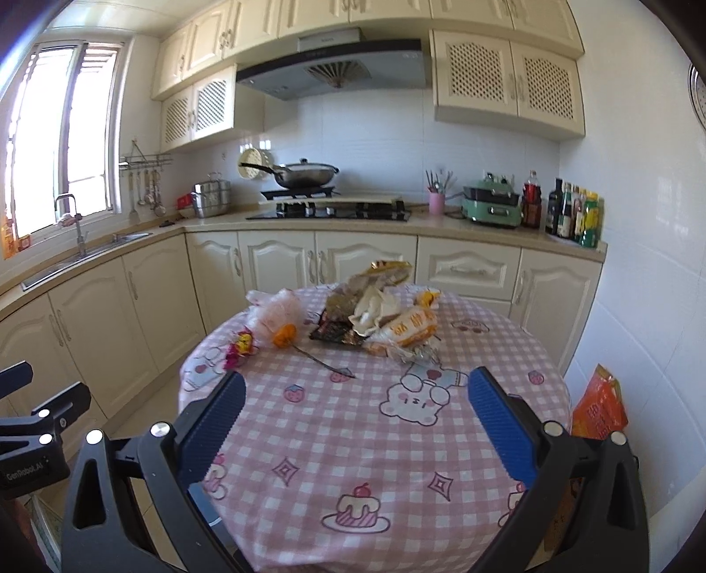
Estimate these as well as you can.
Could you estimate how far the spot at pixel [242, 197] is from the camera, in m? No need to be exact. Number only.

1.69

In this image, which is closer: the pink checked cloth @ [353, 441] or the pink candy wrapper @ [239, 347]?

pink checked cloth

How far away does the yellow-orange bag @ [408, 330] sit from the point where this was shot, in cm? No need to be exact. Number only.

38

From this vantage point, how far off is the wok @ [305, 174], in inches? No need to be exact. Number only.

47

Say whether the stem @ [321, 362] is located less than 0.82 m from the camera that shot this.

yes

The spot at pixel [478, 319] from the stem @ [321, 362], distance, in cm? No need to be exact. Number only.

30

